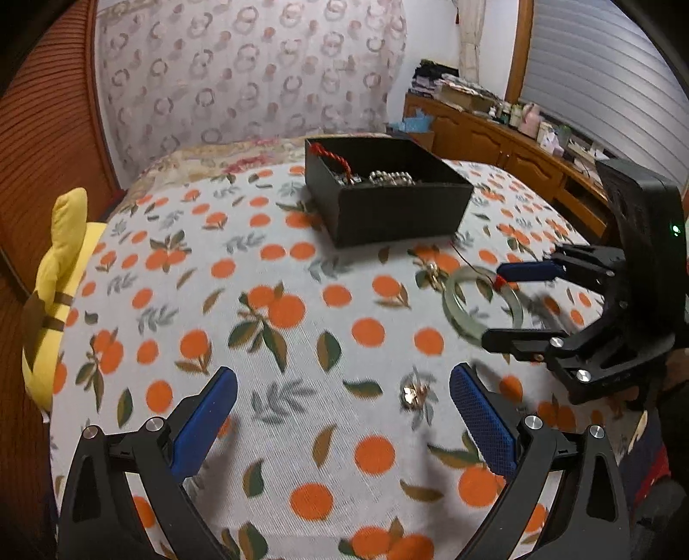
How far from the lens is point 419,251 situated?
22.3 centimetres

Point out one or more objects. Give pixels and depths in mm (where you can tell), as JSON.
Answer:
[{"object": "black box", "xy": [388, 194], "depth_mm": 185}, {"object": "yellow plush toy", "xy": [56, 293]}, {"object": "patterned pillow", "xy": [241, 69]}, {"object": "small sparkly ring", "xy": [412, 393]}]

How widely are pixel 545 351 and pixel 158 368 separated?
23.0 centimetres

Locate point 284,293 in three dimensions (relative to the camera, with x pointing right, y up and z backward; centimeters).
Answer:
(-4.1, 0.0, -18.1)

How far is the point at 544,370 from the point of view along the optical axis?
0.497 ft

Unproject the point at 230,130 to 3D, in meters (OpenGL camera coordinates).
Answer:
(-0.847, 1.210, -1.569)

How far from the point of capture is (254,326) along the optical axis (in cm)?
16.2

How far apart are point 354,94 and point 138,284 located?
7.095 ft

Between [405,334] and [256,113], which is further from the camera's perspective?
[256,113]

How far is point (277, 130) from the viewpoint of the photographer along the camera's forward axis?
1715mm

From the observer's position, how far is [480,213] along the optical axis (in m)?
0.284

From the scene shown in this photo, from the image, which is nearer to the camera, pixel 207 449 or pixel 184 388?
pixel 207 449

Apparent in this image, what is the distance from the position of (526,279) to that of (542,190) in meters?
1.342

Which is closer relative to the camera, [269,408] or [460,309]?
[269,408]

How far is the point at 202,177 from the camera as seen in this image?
0.889 m

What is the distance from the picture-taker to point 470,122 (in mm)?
1322

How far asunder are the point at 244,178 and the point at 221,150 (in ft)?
3.527

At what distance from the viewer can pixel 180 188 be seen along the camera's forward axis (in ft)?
0.928
